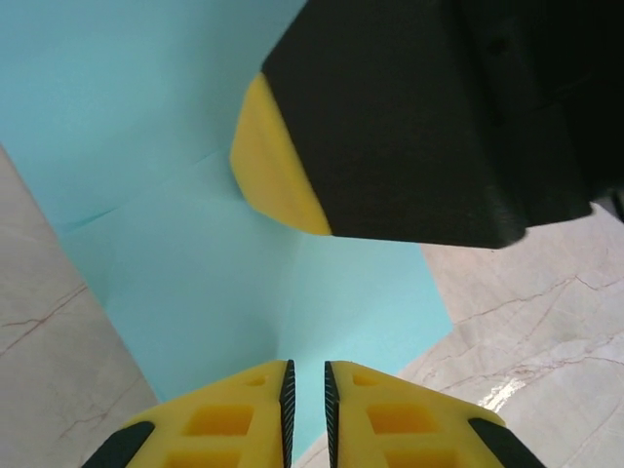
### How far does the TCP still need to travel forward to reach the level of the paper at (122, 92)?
The approach-axis offset between the TCP and the paper at (122, 92) is 1.5 inches.

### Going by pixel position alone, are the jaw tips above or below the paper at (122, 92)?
The jaw tips appear below the paper at (122, 92) in the frame.

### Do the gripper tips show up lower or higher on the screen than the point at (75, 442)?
In the image, the gripper tips appear higher than the point at (75, 442).

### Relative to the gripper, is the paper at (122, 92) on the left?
Yes.

